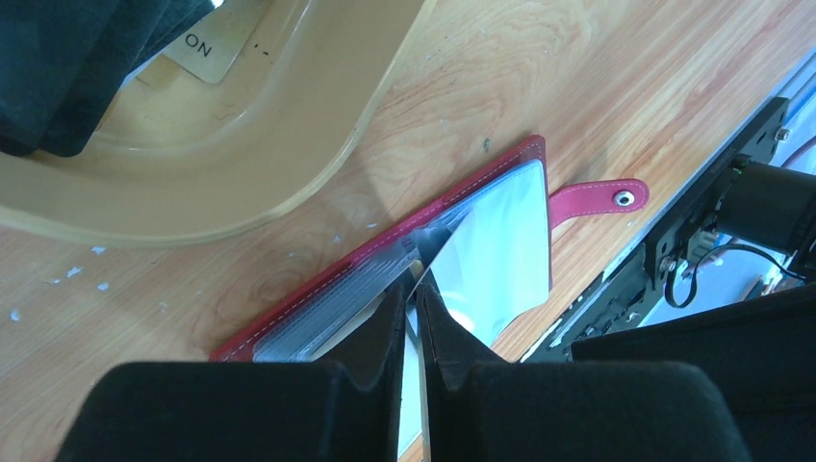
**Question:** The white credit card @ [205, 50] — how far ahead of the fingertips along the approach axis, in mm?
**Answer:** 14mm

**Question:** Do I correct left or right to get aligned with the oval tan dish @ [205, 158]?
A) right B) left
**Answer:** B)

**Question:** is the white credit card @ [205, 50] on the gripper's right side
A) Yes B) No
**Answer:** B)

